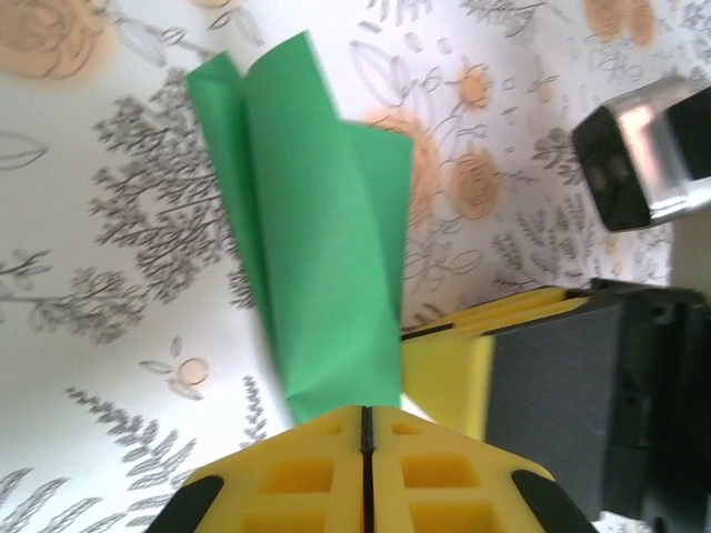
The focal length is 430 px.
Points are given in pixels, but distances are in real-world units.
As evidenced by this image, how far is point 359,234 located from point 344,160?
2.1cm

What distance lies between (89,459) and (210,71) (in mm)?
102

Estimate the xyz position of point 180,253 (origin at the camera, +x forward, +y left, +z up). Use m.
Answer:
(0.113, 0.047, 0.004)

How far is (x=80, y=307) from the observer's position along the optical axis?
0.101m

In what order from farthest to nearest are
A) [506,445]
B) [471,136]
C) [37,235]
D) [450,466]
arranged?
1. [471,136]
2. [506,445]
3. [37,235]
4. [450,466]

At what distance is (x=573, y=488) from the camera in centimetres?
11.9

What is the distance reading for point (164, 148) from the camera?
0.109 metres

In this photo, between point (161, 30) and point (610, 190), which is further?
point (610, 190)

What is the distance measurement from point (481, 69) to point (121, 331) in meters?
0.159

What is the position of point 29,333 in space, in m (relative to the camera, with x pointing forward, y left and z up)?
(0.096, 0.074, -0.015)

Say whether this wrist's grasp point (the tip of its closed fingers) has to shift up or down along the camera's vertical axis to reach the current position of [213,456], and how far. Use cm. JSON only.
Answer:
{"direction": "down", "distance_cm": 2.0}

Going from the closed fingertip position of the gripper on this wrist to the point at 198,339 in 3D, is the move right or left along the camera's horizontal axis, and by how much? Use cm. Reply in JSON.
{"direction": "left", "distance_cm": 4.6}

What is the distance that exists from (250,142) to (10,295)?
66 mm

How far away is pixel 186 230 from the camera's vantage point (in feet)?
0.372

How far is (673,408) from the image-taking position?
0.116 meters

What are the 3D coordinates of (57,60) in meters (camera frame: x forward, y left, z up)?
(0.095, 0.067, 0.046)

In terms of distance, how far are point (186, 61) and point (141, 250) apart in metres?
0.050

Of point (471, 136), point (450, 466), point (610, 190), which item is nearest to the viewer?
point (450, 466)

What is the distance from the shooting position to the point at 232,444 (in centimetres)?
12.5

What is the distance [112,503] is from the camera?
10.8cm

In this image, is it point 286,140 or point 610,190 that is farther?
point 610,190

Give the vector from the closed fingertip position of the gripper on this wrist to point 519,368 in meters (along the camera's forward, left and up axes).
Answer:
(0.023, -0.041, 0.007)

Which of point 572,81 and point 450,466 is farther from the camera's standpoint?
point 572,81

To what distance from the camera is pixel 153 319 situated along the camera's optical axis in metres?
0.111

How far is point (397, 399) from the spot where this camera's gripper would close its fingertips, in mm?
53

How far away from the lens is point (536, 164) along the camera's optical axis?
0.652 feet

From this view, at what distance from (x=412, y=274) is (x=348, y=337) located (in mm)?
41
